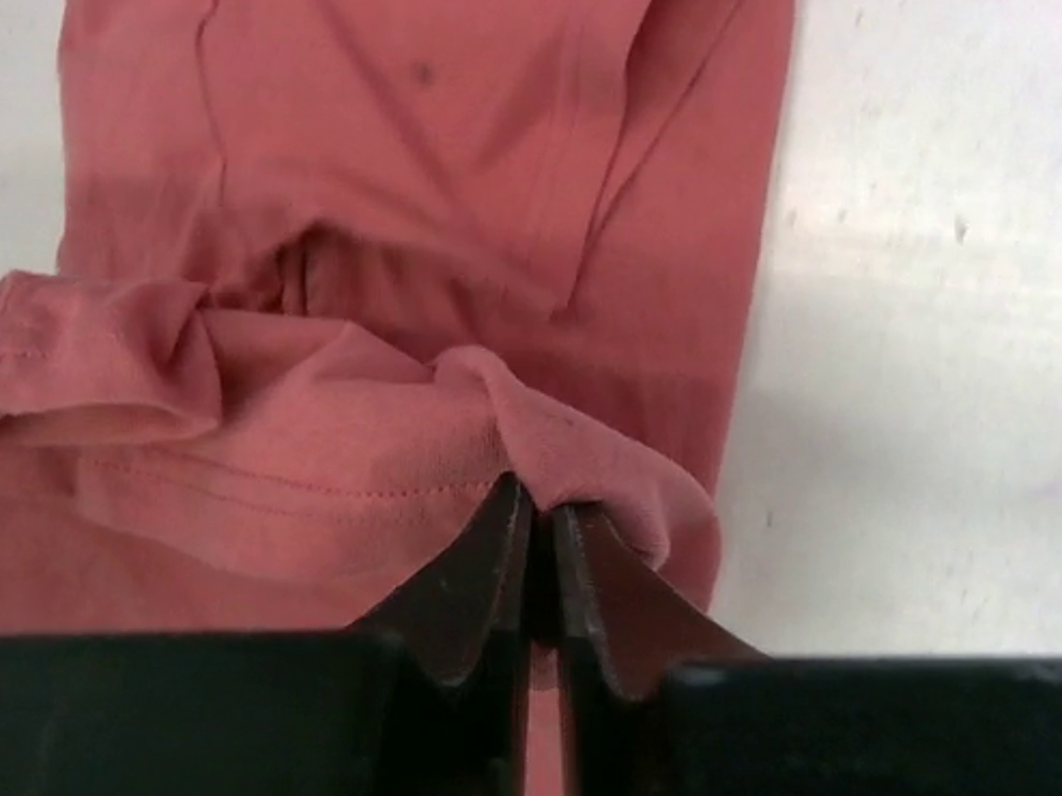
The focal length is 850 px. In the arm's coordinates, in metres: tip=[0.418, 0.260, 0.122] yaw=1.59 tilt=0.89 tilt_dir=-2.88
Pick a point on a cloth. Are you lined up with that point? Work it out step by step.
Cloth: at (420, 132)
Spot straight below the gripper: (649, 445)
Offset right in the picture ≈ -0.055 m
Offset up in the picture ≈ 0.087 m
Picture right, in the arm's axes = (cos(yaw), sin(yaw)) = (cos(1.59), sin(1.59)) = (-0.019, 1.000)
Picture up, in the arm's axes = (-sin(yaw), cos(yaw)) = (-1.000, -0.019)
Move = offset right × picture right + offset up × picture up = -0.055 × (-0.019, 1.000) + 0.087 × (-1.000, -0.019) = (-0.086, -0.057) m
Target = tip + move = (0.418, 0.260) + (-0.086, -0.057) = (0.332, 0.203) m
Distance to move = √((-0.086)² + (-0.057)²) = 0.103 m
Lined up (within 0.02 m)? 0.103 ≥ 0.02, so no
